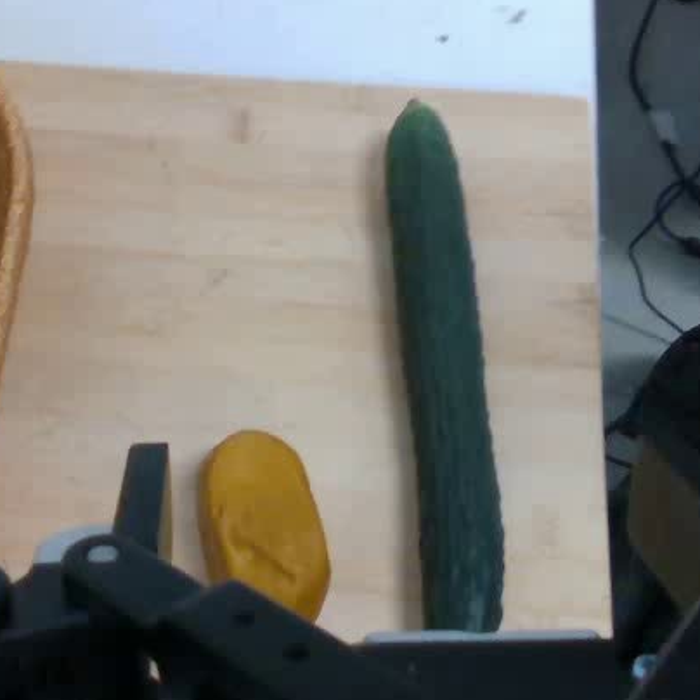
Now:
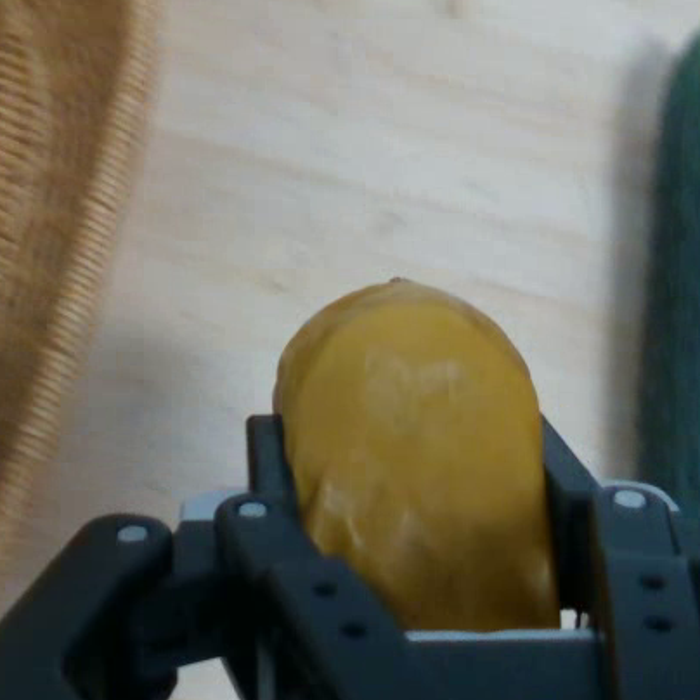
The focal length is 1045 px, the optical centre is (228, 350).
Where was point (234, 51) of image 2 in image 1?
[96, 186]
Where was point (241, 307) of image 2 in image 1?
[122, 350]
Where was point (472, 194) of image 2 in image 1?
[273, 251]
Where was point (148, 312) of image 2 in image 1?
[55, 365]
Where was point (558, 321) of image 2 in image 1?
[346, 323]
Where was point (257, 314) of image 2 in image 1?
[133, 353]
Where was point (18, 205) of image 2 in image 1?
out of view
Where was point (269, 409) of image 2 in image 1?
[150, 415]
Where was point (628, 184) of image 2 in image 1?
[379, 227]
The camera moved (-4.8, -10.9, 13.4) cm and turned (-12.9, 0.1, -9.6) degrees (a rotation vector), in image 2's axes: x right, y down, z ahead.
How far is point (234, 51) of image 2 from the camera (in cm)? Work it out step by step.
In image 1: (96, 186)
Lens distortion: small
Corrected for the turn = (96, 186) rotated by (12.9, -0.1, 9.6) degrees = (137, -89)
Disparity in y = -89 - 51 = -140 px
Pixels from centre = -89 - 350 = -439 px
Depth = (focal length × move down - pixels from centre × move ahead) / disparity = (1045 × (-10.9) - (-439) × 13.4) / (-140) = (-11390.5 - (-5882.6)) / (-140) = -5507.9 / (-140) = 39.3 cm
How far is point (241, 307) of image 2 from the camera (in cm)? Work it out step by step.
In image 1: (122, 350)
Lens distortion: small
Corrected for the turn = (122, 350) rotated by (12.9, -0.1, 9.6) degrees = (139, 93)
Disparity in y = 93 - 307 = -214 px
Pixels from centre = 93 - 350 = -257 px
Depth = (focal length × move down - pixels from centre × move ahead) / disparity = (1045 × (-10.9) - (-257) × 13.4) / (-214) = (-11390.5 - (-3443.8)) / (-214) = -7946.7 / (-214) = 37.1 cm
